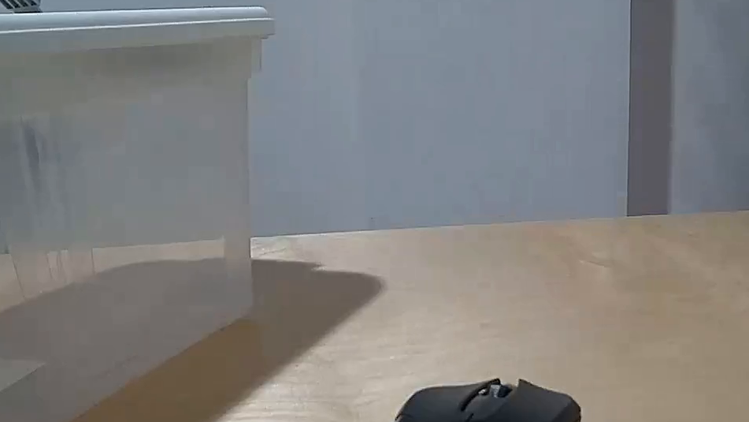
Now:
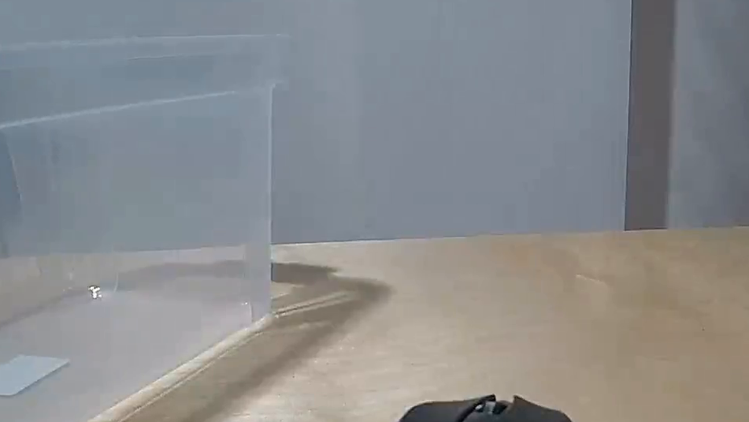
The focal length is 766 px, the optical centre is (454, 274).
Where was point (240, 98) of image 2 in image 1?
[239, 88]
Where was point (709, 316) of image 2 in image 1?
[713, 300]
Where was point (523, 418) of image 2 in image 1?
[528, 401]
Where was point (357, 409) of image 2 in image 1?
[361, 396]
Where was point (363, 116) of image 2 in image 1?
[363, 109]
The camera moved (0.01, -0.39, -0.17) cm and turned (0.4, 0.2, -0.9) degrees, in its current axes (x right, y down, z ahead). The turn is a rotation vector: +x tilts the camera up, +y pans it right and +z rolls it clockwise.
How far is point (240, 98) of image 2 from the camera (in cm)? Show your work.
Same point in image 1: (239, 88)
Lens distortion: small
With the camera's turn undone = (239, 88) rotated by (-0.4, -0.2, 0.9) degrees = (239, 90)
Disparity in y = 90 - 98 = -8 px, too small to triangulate
Estimated depth: about 39.8 cm
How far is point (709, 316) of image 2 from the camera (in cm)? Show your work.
Same point in image 1: (713, 300)
Lens distortion: small
With the camera's turn undone = (713, 300) rotated by (-0.4, -0.2, 0.9) degrees = (710, 309)
Disparity in y = 309 - 316 = -7 px, too small to triangulate
Estimated depth: about 44.4 cm
